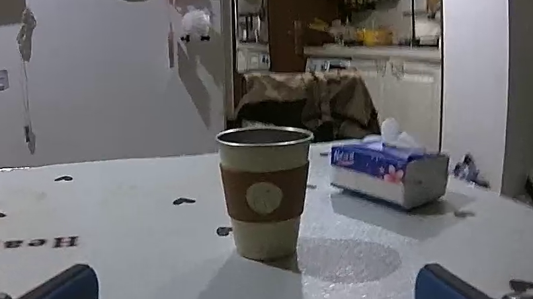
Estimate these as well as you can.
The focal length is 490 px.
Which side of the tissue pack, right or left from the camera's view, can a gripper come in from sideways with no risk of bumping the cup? Right
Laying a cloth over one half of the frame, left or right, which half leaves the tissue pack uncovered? Left
